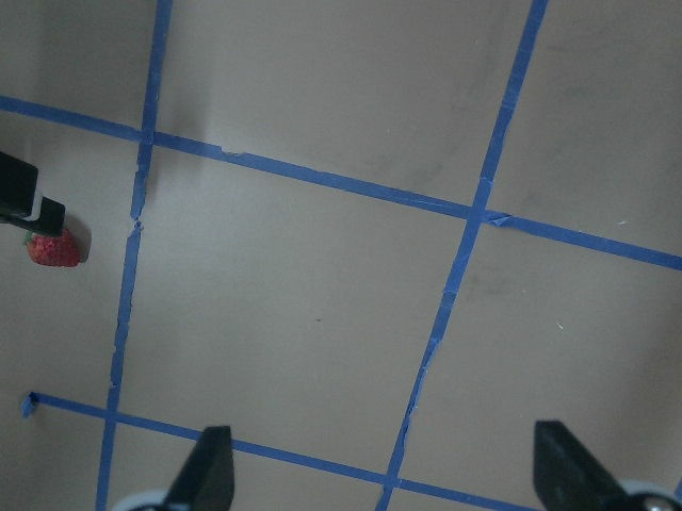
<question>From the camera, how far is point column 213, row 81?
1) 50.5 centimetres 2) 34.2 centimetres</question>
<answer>2</answer>
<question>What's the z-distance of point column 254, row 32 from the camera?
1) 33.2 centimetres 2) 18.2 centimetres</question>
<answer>1</answer>
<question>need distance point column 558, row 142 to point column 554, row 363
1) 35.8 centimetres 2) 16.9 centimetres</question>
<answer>2</answer>
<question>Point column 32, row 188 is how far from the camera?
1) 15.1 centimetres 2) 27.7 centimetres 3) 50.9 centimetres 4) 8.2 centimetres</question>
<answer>2</answer>
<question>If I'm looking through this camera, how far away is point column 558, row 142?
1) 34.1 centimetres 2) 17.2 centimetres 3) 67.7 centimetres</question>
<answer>1</answer>
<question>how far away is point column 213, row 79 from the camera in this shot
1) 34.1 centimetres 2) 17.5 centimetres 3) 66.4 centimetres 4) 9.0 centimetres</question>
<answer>1</answer>
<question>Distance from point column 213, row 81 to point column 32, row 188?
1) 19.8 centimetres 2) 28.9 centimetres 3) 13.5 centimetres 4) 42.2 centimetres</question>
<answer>3</answer>
